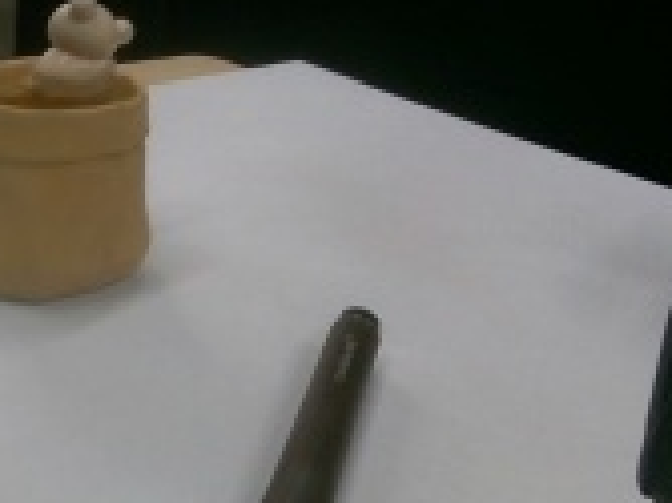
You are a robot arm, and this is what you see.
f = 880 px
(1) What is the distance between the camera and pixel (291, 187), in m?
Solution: Roughly 0.486 meters from the viewpoint.
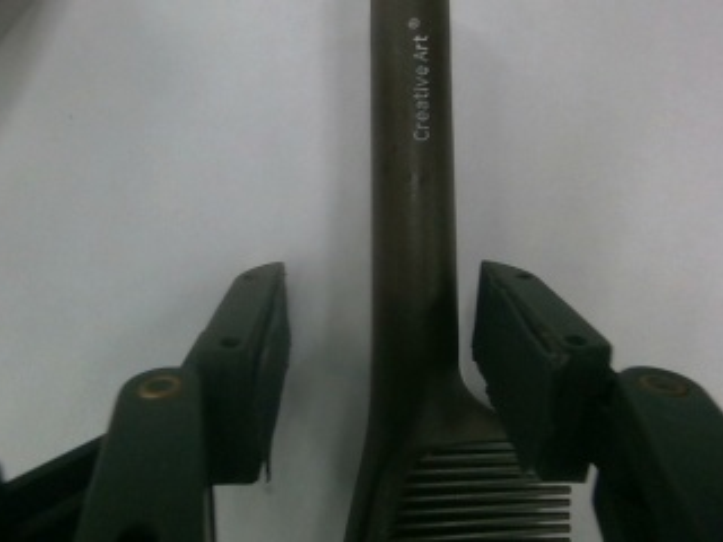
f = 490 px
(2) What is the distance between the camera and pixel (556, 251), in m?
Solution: Roughly 0.126 meters from the viewpoint.
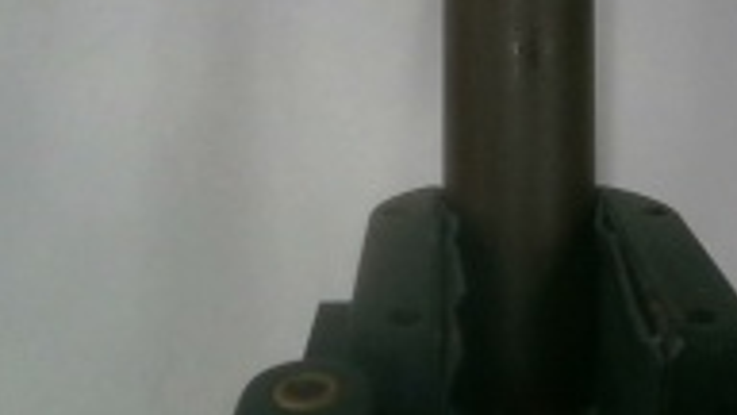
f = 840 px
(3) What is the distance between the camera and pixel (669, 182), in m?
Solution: Roughly 0.179 meters from the viewpoint.
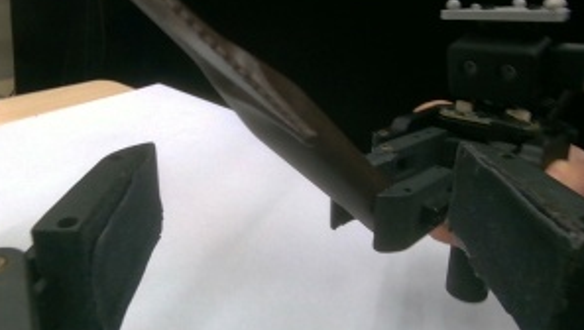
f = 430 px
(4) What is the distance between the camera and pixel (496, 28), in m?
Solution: Roughly 0.207 meters from the viewpoint.
